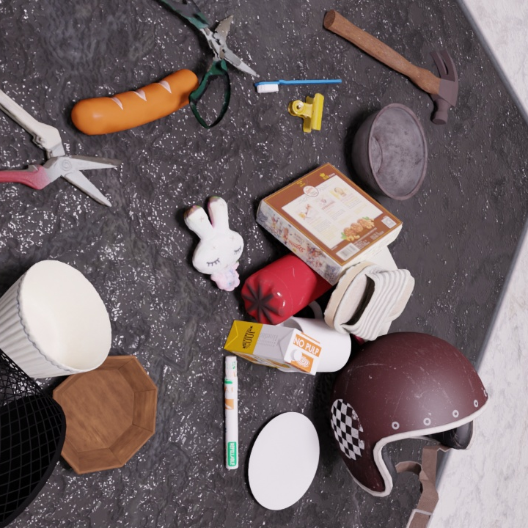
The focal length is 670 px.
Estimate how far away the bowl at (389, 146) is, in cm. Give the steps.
Edge pixels: (392, 103), (392, 199)
True span across the line of sight: about 14.9 cm
Span in the image = 199 - 103 = 96 px
Depth = focal length * true span / span in the image = 670 * 14.9 / 96 = 104.0 cm
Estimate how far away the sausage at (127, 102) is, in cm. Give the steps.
Edge pixels: (72, 123), (198, 84)
True span across the line of sight: about 14.8 cm
Span in the image = sqrt((198 - 72)^2 + (123 - 84)^2) = 132 px
Depth = focal length * true span / span in the image = 670 * 14.8 / 132 = 75.1 cm
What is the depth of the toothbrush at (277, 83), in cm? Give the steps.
Edge pixels: (256, 88), (341, 79)
True span across the line of sight: about 12.1 cm
Span in the image = sqrt((341 - 256)^2 + (88 - 79)^2) = 85 px
Depth = focal length * true span / span in the image = 670 * 12.1 / 85 = 95.4 cm
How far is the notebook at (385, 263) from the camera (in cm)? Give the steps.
Edge pixels: (380, 248), (368, 339)
True span across the line of sight: about 14.0 cm
Span in the image = sqrt((380 - 368)^2 + (339 - 248)^2) = 92 px
Depth = focal length * true span / span in the image = 670 * 14.0 / 92 = 102.0 cm
